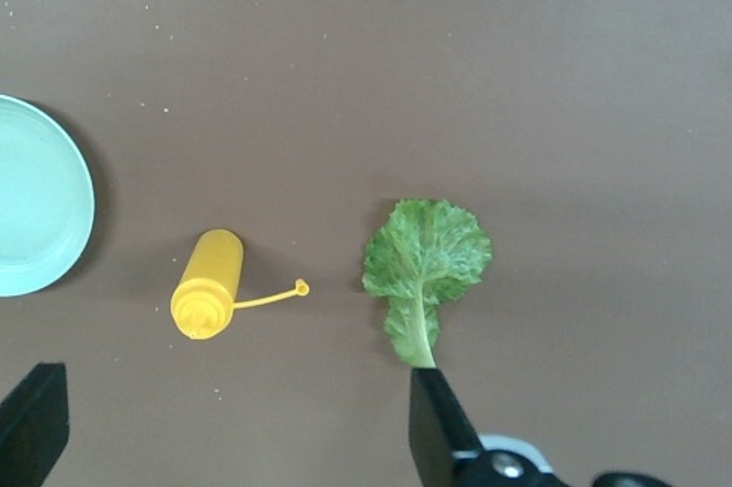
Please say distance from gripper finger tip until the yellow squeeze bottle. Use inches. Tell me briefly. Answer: I'd put it at 10.6 in.
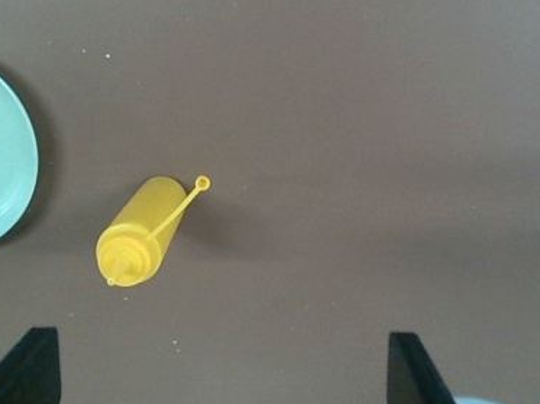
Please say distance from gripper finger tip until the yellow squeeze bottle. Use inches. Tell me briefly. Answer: I'd put it at 9.5 in.
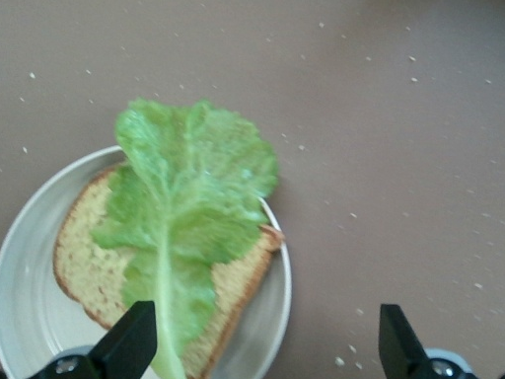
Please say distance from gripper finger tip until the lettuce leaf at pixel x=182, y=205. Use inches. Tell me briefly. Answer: I'd put it at 4.2 in.
